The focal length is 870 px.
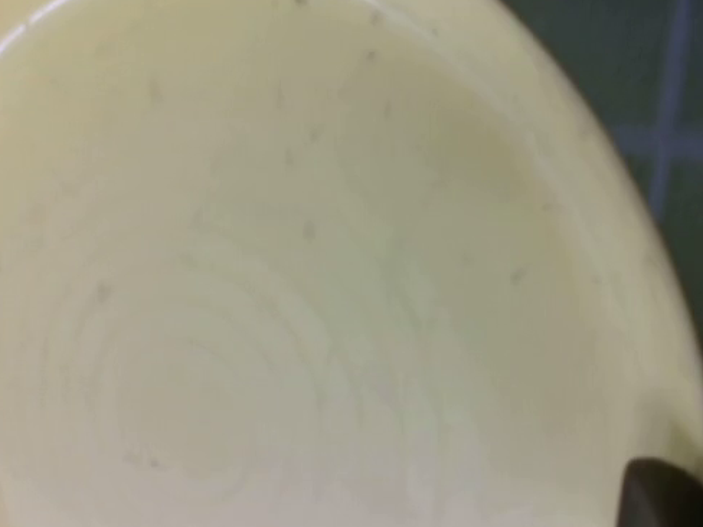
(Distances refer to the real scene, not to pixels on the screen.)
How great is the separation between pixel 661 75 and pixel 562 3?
20 millimetres

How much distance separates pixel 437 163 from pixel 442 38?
19mm

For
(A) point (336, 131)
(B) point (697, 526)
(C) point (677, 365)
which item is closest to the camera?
(B) point (697, 526)

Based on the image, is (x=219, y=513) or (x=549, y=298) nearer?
(x=549, y=298)

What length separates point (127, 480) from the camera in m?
0.174

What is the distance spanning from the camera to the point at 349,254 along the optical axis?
0.479ft

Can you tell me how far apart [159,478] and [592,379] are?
0.088m

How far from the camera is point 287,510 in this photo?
0.157 m

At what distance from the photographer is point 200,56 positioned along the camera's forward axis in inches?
6.18

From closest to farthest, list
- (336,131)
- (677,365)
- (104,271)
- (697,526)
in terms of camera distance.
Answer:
1. (697,526)
2. (677,365)
3. (336,131)
4. (104,271)

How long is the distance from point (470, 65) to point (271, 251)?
46 millimetres

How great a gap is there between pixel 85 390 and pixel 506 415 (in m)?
0.088

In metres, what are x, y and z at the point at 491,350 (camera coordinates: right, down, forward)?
(0.022, 0.014, 0.137)

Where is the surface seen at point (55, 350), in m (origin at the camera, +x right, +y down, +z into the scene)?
(-0.061, 0.018, 0.179)

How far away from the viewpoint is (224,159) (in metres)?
0.156

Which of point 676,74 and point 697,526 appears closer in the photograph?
point 697,526

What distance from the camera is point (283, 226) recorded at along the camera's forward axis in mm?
151

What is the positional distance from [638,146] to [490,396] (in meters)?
0.044

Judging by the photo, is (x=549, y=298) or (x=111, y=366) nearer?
(x=549, y=298)

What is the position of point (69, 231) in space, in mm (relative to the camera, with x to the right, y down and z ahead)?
(-56, -6, 174)

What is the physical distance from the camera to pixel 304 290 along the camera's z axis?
0.493 ft

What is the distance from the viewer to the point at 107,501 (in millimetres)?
177

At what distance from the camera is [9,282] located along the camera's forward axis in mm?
184
